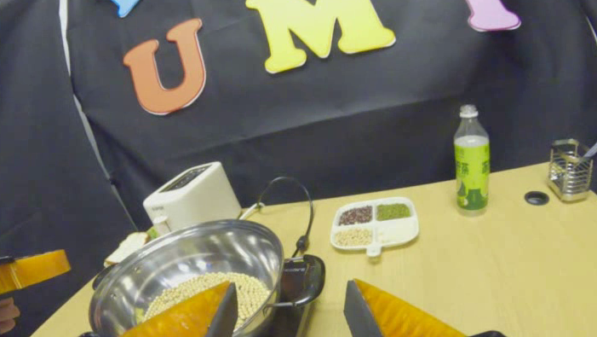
Which object lies further away from the lens, point (99, 296) or point (249, 75)? point (249, 75)
Which object lies further away from the lens, point (412, 95) or point (342, 258)? point (412, 95)
Which object lies further away from the lens, point (110, 212) or point (233, 101)? point (110, 212)
What's the camera depth reading for point (218, 134) in cm? Number only. 79.9
how far is it point (412, 95) to point (342, 258)
Measure in cm. Number only. 50.7
what's the real distance point (218, 134) to point (110, 212)
Measure in cm. Number only. 58.7
